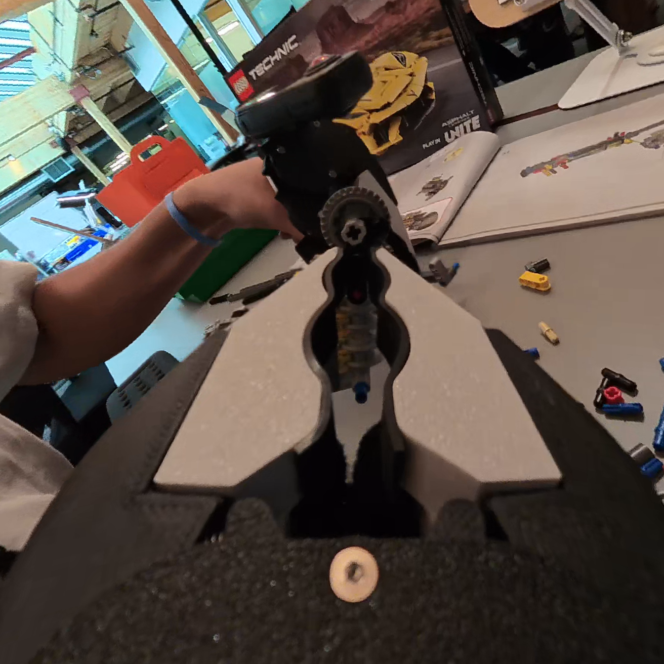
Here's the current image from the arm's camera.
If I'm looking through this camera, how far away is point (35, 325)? 15.5 in, roughly.
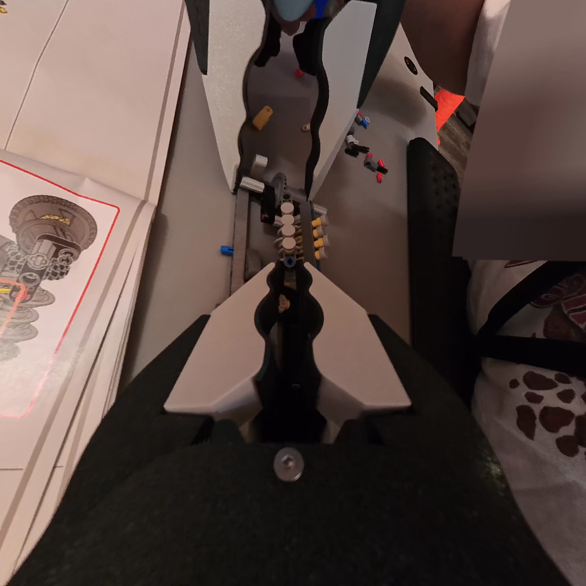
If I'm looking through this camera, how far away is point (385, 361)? 3.0 in, roughly.
